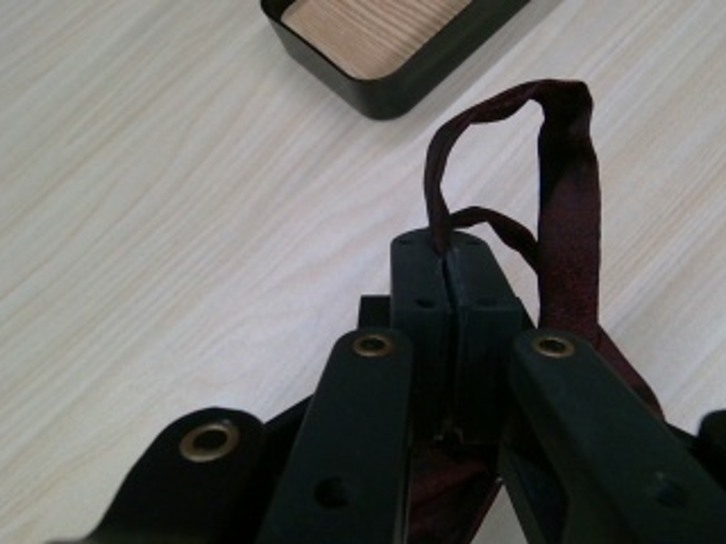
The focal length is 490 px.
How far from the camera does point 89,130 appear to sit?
11.73 inches

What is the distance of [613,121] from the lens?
217 mm

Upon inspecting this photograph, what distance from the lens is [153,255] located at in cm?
25.6

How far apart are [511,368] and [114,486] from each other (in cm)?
20.9

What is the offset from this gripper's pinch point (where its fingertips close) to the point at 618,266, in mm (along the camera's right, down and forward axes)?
(87, -4, 85)

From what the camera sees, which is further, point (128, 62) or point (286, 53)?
point (128, 62)

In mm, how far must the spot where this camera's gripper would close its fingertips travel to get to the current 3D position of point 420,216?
119

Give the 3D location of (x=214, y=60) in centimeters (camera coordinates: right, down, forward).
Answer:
(-8.5, -12.3, 29.2)

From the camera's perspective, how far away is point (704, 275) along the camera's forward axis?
18.6cm

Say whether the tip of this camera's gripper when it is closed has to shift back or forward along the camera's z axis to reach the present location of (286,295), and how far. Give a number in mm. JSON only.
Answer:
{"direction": "forward", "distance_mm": 119}

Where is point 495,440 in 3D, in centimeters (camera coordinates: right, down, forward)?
(2.4, 3.0, 8.7)

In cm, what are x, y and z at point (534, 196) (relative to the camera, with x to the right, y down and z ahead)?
(7.7, -3.4, 21.5)

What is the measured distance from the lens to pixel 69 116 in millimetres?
306

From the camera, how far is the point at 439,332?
0.086 metres

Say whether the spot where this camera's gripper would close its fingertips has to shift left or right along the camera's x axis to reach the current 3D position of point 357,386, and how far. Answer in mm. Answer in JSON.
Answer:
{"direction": "left", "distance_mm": 19}

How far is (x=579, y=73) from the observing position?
22.8 cm

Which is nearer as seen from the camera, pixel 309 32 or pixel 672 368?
pixel 672 368

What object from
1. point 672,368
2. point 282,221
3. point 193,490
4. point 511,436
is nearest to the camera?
point 193,490

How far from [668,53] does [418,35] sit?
120 mm

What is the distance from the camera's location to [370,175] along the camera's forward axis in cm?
23.9

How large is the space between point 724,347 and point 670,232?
5.0cm

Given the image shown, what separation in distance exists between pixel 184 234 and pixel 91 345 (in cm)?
6.9

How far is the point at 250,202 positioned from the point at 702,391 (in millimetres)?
214

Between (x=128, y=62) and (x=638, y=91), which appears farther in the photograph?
(x=128, y=62)

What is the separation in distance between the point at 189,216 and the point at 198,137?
4.8cm

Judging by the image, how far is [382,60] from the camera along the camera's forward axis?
25.0cm

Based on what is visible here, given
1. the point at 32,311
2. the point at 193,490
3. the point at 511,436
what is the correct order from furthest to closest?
1. the point at 32,311
2. the point at 511,436
3. the point at 193,490
